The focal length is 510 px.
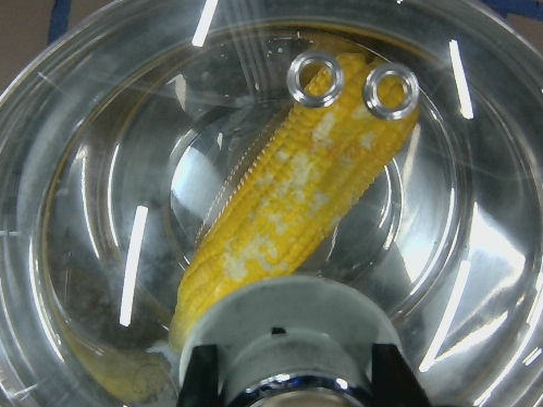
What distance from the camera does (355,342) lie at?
15.0cm

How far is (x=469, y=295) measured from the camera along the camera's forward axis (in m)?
0.262

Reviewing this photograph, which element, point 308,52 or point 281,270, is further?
point 281,270

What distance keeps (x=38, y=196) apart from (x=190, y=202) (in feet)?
0.337

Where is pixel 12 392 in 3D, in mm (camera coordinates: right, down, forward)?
(-102, 74, 197)

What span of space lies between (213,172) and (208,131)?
2.6 centimetres

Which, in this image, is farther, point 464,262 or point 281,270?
point 464,262

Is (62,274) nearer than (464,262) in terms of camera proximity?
Yes

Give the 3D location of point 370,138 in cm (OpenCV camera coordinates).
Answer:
(4.1, -2.7, 21.3)

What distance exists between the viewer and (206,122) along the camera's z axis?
0.262 meters

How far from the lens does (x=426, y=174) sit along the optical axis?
0.904ft

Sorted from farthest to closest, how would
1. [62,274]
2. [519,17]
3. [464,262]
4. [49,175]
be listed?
[519,17]
[464,262]
[62,274]
[49,175]

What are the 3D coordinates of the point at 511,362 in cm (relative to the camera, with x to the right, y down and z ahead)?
(10.5, 6.9, 22.5)

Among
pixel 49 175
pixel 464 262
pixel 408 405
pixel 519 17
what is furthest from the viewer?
pixel 519 17

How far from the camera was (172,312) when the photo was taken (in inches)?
11.03

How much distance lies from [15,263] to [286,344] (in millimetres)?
117

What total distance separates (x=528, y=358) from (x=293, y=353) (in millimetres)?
137

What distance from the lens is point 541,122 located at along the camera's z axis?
0.196m

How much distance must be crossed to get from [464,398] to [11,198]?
20.9 cm

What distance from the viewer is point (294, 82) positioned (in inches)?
8.24

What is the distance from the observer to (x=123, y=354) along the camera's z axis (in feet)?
0.823

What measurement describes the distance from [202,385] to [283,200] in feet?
0.355

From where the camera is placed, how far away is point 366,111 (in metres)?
0.209
